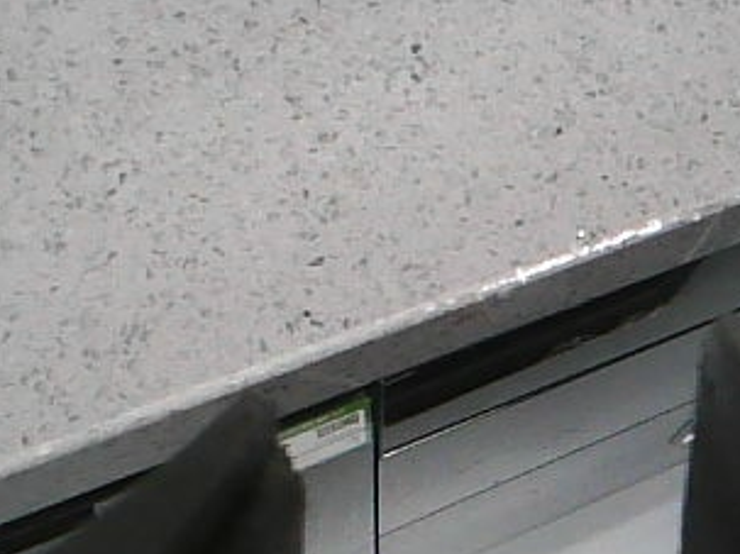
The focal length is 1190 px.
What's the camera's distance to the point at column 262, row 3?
I'd say 11.5 in.

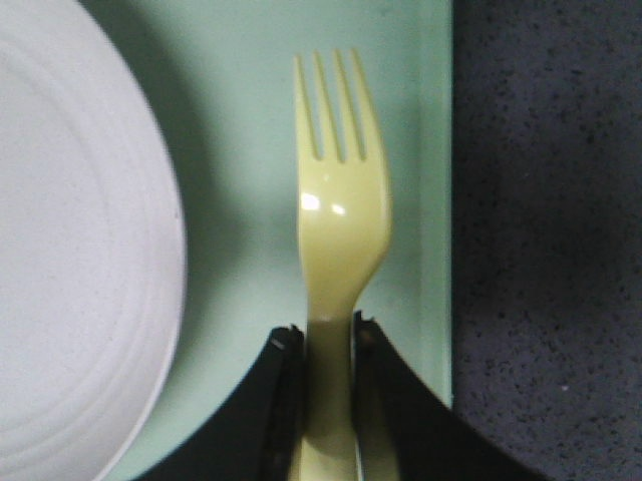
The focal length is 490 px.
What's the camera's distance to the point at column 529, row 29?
I'd say 6.9 in.

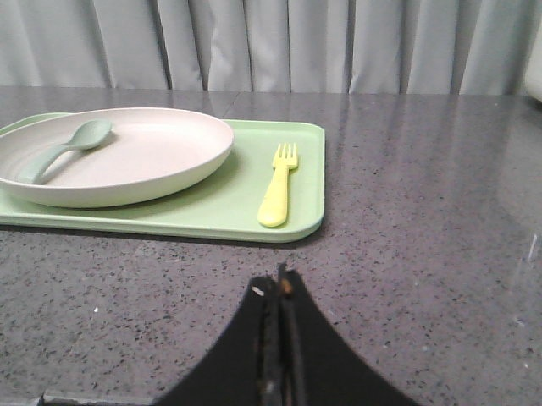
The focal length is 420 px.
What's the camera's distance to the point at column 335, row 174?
I'd say 16.1 in.

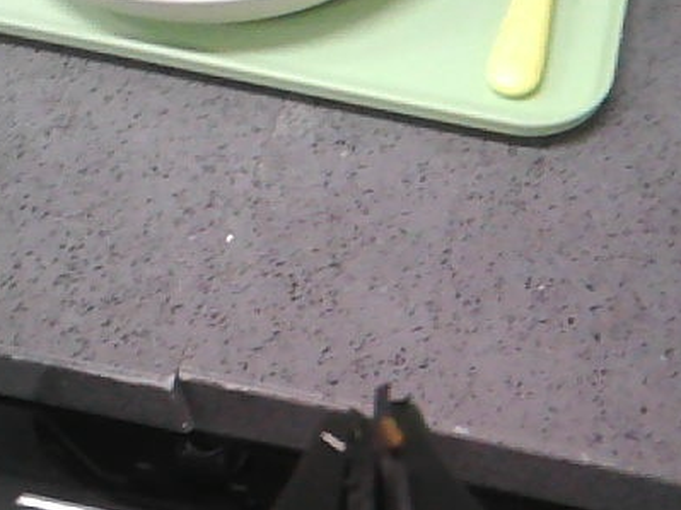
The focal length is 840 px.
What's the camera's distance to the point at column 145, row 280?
I'd say 12.0 in.

